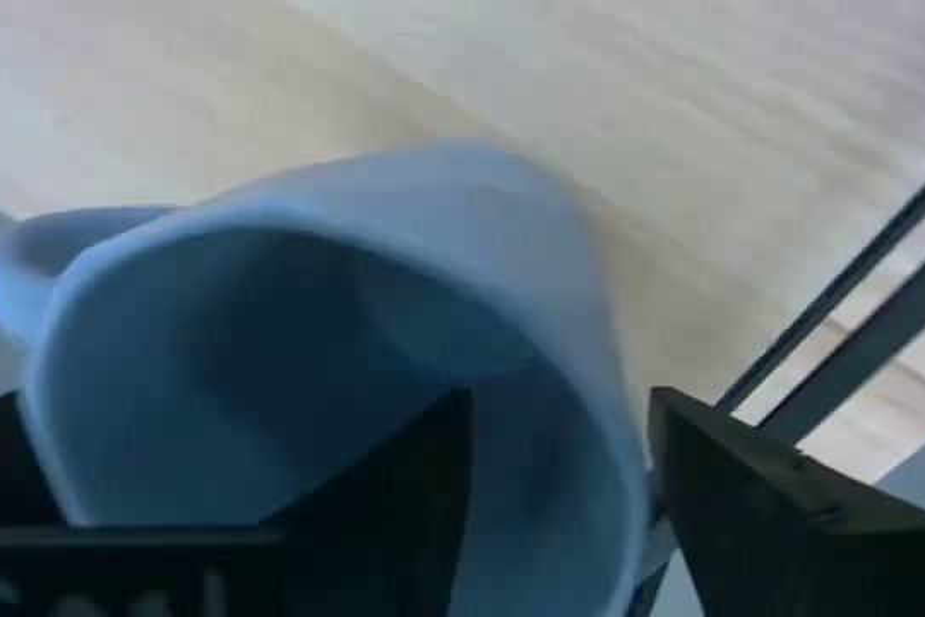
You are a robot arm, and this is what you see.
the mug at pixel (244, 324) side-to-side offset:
Left: 0.063 metres.
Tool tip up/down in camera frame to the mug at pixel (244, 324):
Up.
